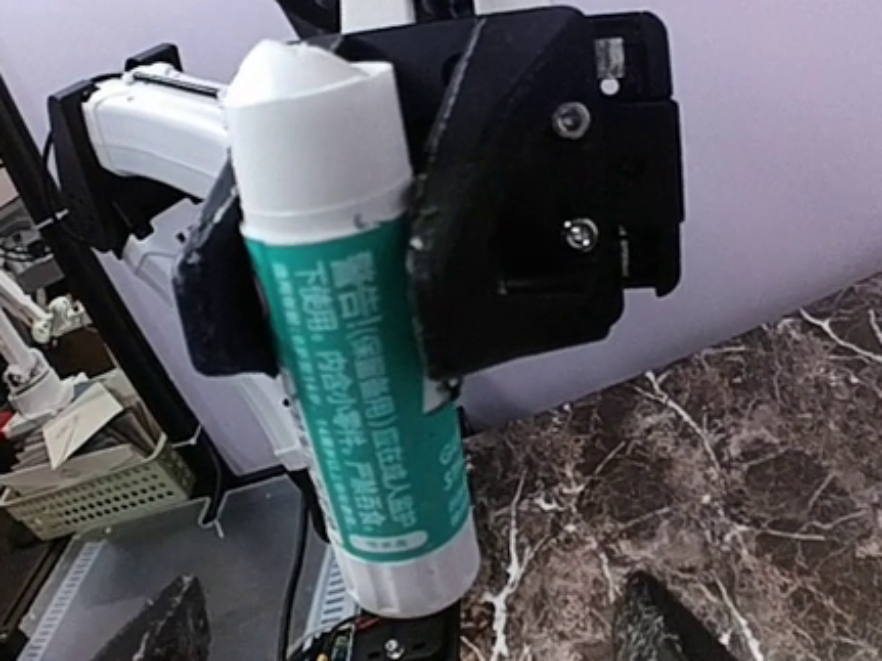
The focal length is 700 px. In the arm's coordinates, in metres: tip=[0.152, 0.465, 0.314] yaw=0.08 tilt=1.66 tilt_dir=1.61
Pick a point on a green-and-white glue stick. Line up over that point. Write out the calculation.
Green-and-white glue stick: pixel (357, 357)
Spot straight below the gripper: (411, 611)
Gap right in the picture ≈ 0.010 m, after correcting for the viewing angle (in raw pixels, the point is left of the landing spot)
Gap up in the picture ≈ 0.003 m
Picture right, in the arm's axes = (cos(yaw), sin(yaw)) = (cos(0.08), sin(0.08)) = (0.997, 0.080)
Picture up, in the arm's axes = (-sin(yaw), cos(yaw)) = (-0.080, 0.997)
Move = gap right × picture right + gap up × picture up = 0.010 × (0.997, 0.080) + 0.003 × (-0.080, 0.997) = (0.010, 0.004) m
New position = tip + move = (0.152, 0.465) + (0.010, 0.004) = (0.162, 0.469) m
Length of the move = √(0.010² + 0.004²) = 0.011 m
Lined up before moving (within 0.02 m)? 0.011 < 0.02, so yes
